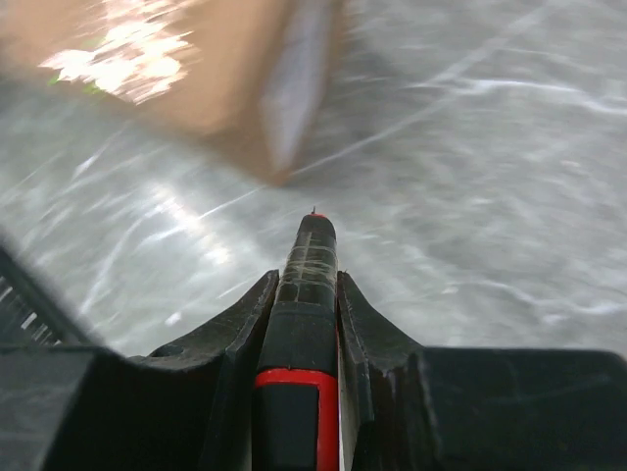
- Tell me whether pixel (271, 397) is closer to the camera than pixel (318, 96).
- yes
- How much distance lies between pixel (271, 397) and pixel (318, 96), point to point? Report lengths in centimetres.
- around 32.3 cm
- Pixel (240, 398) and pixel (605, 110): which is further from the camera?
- pixel (605, 110)
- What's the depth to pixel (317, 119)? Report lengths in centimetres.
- around 36.1 cm
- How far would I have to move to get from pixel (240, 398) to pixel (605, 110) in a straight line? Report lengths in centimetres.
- around 39.7 cm
